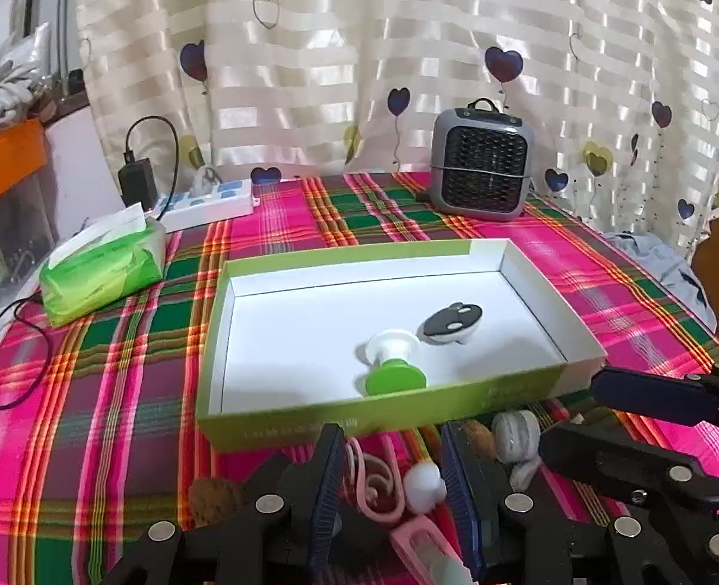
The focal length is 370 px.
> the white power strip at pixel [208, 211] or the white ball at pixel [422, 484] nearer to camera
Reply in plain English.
It's the white ball.
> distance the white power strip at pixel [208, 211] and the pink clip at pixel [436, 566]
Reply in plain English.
They're about 17.0 in apart.
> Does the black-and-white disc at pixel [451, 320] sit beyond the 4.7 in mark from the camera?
Yes.
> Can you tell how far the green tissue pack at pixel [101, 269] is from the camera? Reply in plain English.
Close to 11.2 in.
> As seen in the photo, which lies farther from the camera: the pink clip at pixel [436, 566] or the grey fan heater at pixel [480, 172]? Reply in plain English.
It would be the grey fan heater.
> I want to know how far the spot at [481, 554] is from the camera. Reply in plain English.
About 2.3 in from the camera.
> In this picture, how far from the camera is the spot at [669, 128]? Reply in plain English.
It's roughly 21.7 in from the lens.
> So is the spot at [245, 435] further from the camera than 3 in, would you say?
Yes.
